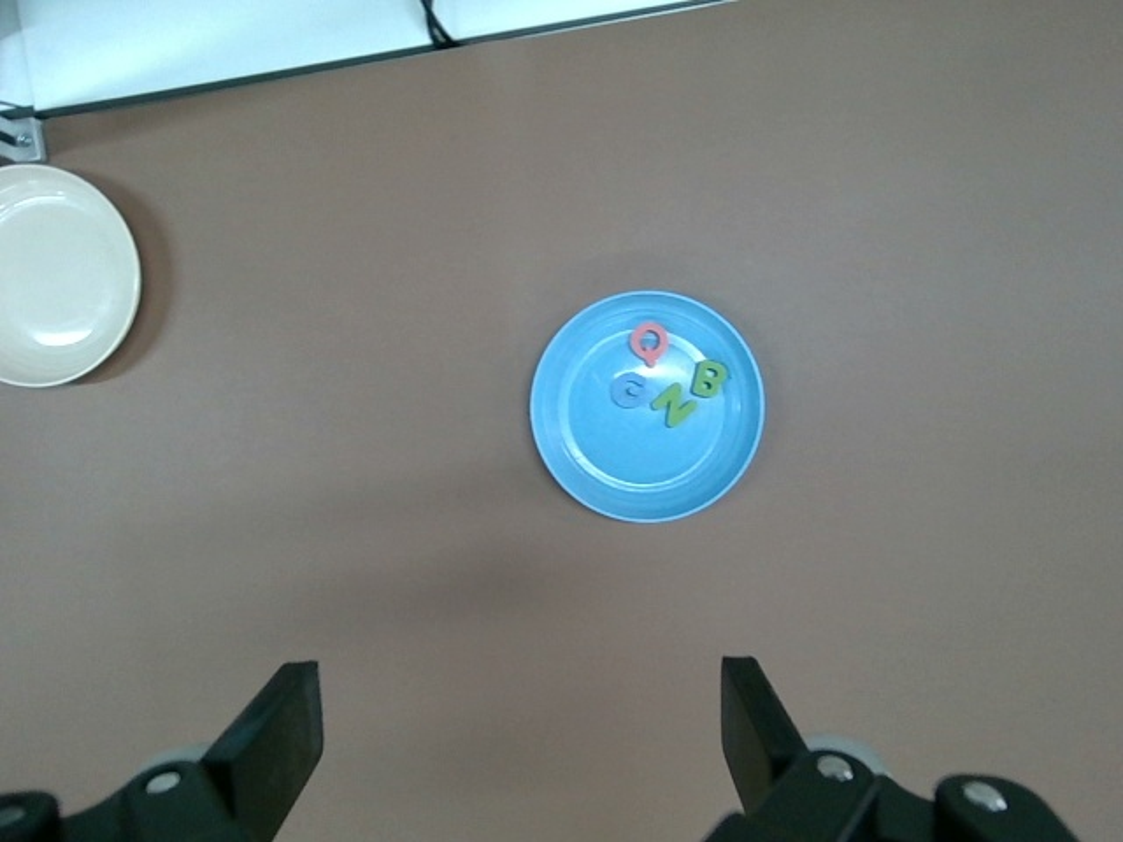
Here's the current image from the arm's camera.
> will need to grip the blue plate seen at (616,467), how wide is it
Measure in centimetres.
19.9 cm
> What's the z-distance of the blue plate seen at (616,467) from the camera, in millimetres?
600 mm
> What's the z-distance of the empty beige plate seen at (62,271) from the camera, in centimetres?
62.5 cm
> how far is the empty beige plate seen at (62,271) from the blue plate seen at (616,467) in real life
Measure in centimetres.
54.5 cm
